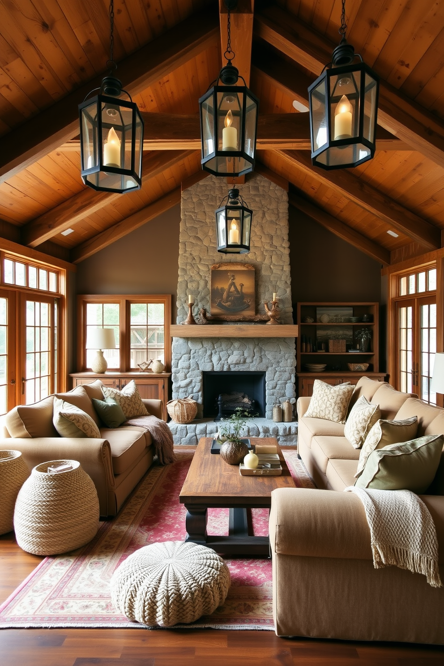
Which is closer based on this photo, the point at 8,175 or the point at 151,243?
the point at 8,175

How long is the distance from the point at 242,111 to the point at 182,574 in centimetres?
220

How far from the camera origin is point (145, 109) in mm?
4785

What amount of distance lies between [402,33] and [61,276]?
210 inches

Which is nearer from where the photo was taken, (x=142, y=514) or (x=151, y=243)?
(x=142, y=514)

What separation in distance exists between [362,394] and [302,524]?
2819 millimetres

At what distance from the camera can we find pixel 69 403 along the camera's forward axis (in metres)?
3.61

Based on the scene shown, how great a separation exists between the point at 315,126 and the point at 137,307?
563cm

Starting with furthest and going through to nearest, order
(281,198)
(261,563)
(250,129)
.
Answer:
1. (281,198)
2. (261,563)
3. (250,129)

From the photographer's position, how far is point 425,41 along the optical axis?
292cm

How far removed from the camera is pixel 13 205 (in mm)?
4699

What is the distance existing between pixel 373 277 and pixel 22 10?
574 cm

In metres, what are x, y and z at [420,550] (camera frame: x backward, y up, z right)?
(-1.85, -0.96, 0.87)

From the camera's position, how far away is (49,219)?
5238 mm

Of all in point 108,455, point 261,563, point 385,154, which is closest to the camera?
point 261,563

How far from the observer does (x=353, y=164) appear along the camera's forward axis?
1.70 metres

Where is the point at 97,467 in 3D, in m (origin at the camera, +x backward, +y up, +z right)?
(-3.20, -1.02, -0.95)

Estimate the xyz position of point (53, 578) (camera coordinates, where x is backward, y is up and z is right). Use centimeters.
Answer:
(-248, -144, -100)

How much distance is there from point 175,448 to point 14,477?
9.03 ft

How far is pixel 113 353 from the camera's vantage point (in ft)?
22.9

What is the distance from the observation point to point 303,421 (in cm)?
470

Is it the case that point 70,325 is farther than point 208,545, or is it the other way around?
point 70,325

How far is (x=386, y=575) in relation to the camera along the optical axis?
1926 mm
